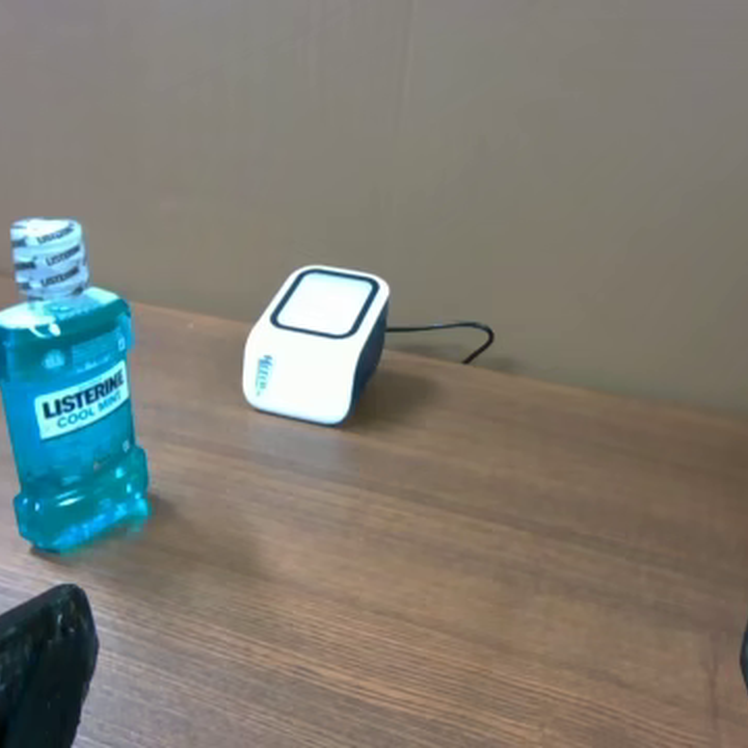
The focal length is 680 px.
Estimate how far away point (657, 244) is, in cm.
58.6
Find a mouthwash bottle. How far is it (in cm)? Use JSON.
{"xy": [55, 341], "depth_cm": 32.4}
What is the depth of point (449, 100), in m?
0.584
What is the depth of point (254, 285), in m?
0.702
